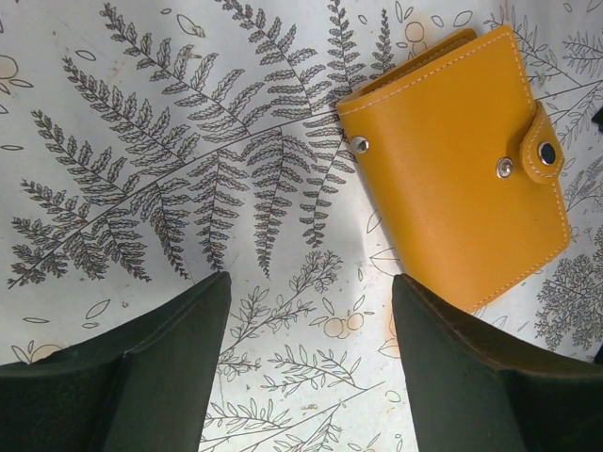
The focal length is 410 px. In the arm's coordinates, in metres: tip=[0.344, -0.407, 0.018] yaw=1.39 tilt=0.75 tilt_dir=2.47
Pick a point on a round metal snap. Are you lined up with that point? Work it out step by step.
Round metal snap: pixel (545, 148)
Spot straight below the gripper: (296, 269)
Gap right in the picture ≈ 0.098 m
Gap up in the picture ≈ 0.047 m
Picture right, in the arm's axes = (cos(yaw), sin(yaw)) = (cos(1.39), sin(1.39)) = (0.180, 0.984)
Picture up, in the arm's axes = (-sin(yaw), cos(yaw)) = (-0.984, 0.180)
Move = gap right * picture right + gap up * picture up = 0.098 * (0.180, 0.984) + 0.047 * (-0.984, 0.180) = (-0.029, 0.105) m
Target = tip + move = (0.344, -0.407) + (-0.029, 0.105) = (0.315, -0.302) m
Length of the move = sqrt((-0.029)^2 + 0.105^2) = 0.109 m
Lined up (within 0.02 m)? 0.109 >= 0.02, so no
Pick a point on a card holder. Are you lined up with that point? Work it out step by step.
Card holder: pixel (448, 129)
Spot straight below the gripper: (296, 269)
Gap right in the picture ≈ 0.055 m
Gap up in the picture ≈ 0.055 m
Picture right, in the arm's axes = (cos(yaw), sin(yaw)) = (cos(1.39), sin(1.39)) = (0.180, 0.984)
Picture up, in the arm's axes = (-sin(yaw), cos(yaw)) = (-0.984, 0.180)
Move = gap right * picture right + gap up * picture up = 0.055 * (0.180, 0.984) + 0.055 * (-0.984, 0.180) = (-0.044, 0.064) m
Target = tip + move = (0.344, -0.407) + (-0.044, 0.064) = (0.300, -0.343) m
Length of the move = sqrt((-0.044)^2 + 0.064^2) = 0.078 m
Lined up (within 0.02 m)? 0.078 >= 0.02, so no
